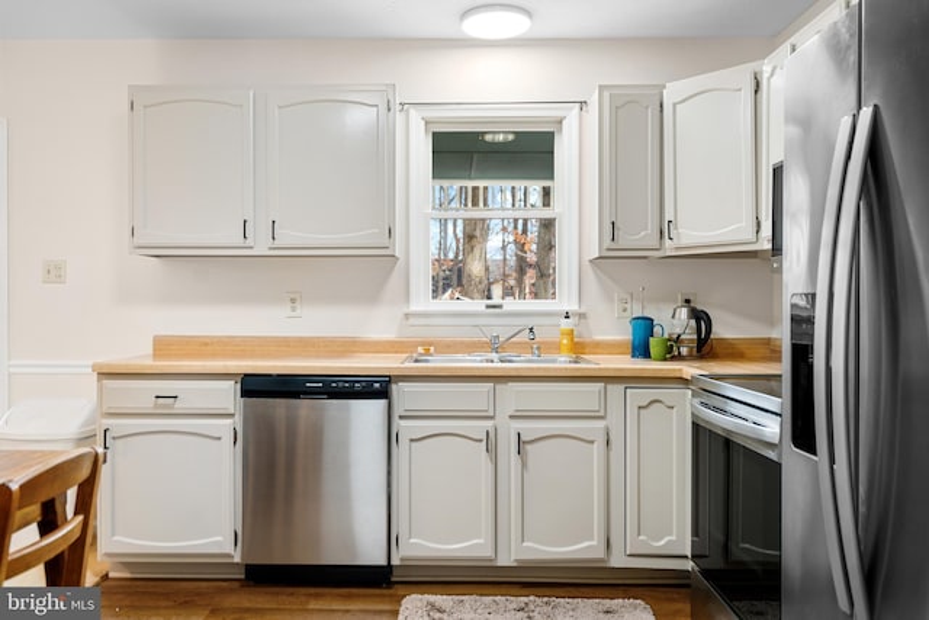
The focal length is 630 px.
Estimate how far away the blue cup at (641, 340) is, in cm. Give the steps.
Opposite edges: (641, 315), (641, 359)
Actual span ≈ 19.8 cm
Apparent span = 359 − 315 = 44 px
Distance from the camera = focal length × actual span / apparent span = 630 × 19.8 / 44 = 283.5 cm
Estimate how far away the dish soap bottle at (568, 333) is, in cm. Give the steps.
Opposite edges: (567, 311), (567, 355)
Actual span ≈ 20.8 cm
Apparent span = 355 − 311 = 44 px
Distance from the camera = focal length × actual span / apparent span = 630 × 20.8 / 44 = 297.8 cm
